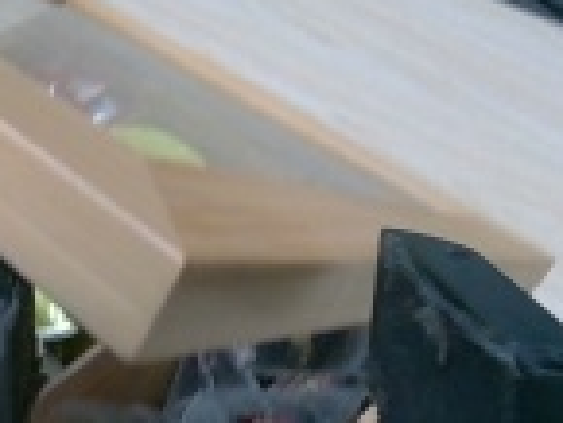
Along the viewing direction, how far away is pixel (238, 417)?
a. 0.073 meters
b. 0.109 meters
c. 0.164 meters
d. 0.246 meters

d

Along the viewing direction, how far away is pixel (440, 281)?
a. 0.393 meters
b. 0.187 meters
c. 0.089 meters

c

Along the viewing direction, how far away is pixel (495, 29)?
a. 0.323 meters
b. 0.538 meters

b

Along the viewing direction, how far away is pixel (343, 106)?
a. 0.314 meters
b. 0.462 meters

b

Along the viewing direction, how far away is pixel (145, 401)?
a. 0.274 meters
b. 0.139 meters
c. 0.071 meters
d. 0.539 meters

a

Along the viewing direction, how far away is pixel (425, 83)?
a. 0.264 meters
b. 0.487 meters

b

